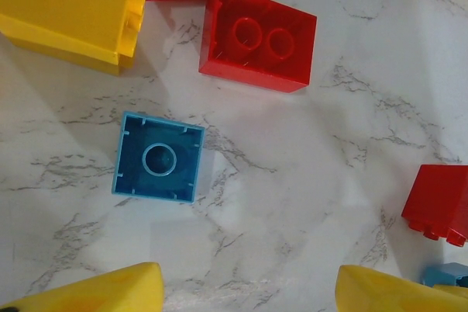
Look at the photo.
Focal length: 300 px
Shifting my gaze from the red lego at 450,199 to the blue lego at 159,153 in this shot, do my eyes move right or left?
Left
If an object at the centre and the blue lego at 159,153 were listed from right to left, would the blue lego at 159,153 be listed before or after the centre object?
After
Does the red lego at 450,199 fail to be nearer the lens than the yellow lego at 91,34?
Yes
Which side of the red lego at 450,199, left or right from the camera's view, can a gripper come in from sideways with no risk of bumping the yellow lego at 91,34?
Right
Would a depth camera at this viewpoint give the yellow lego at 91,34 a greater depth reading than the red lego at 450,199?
No
